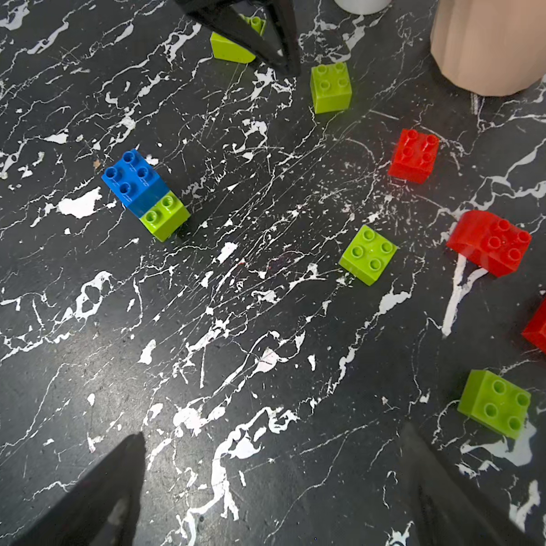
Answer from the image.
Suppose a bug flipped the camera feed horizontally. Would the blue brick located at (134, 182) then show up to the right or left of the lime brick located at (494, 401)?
right
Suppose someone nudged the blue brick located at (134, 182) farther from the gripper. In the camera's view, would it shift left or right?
left
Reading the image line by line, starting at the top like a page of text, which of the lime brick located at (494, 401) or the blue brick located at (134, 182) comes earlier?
the blue brick
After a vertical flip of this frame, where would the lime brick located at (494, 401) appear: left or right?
right
